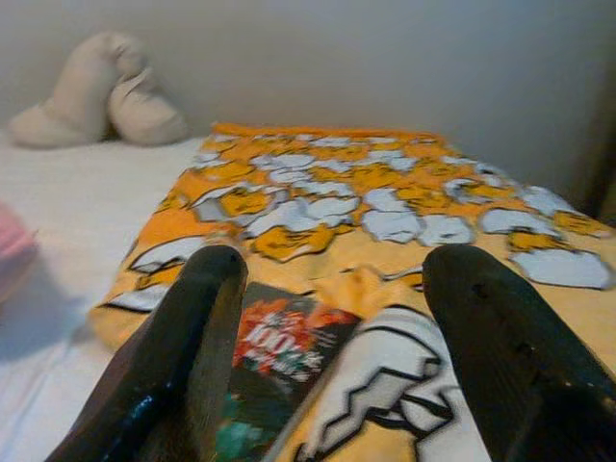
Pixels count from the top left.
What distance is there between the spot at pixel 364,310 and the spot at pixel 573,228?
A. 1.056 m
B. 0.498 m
B.

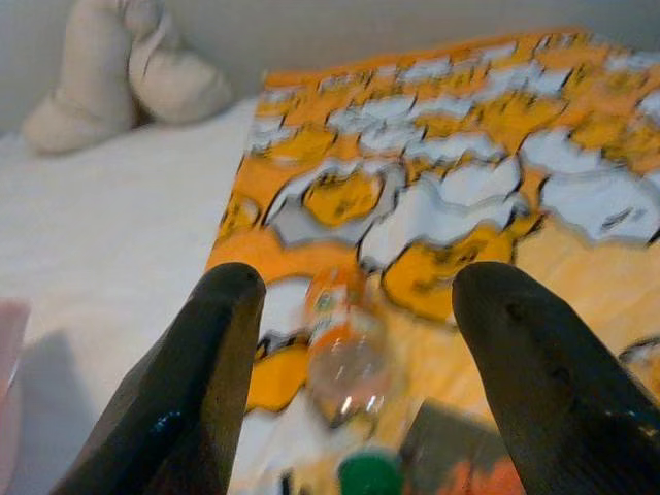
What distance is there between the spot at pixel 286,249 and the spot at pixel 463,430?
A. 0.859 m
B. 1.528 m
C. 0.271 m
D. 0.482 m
C.

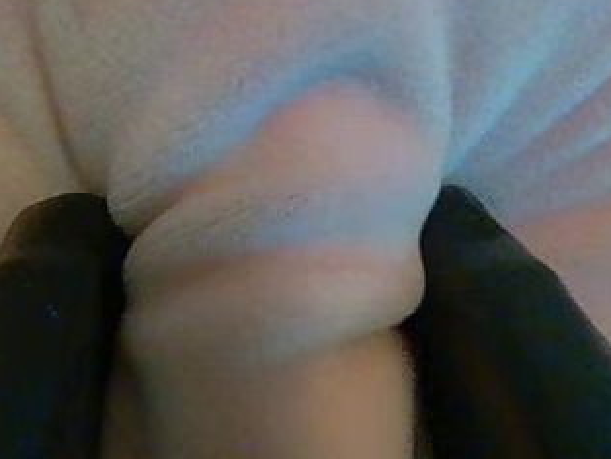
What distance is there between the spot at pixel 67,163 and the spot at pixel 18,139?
0.007 m

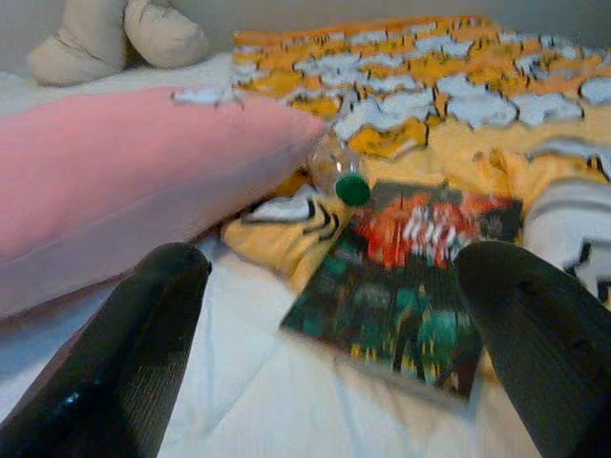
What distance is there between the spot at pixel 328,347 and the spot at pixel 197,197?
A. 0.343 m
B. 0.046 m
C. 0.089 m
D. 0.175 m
D.

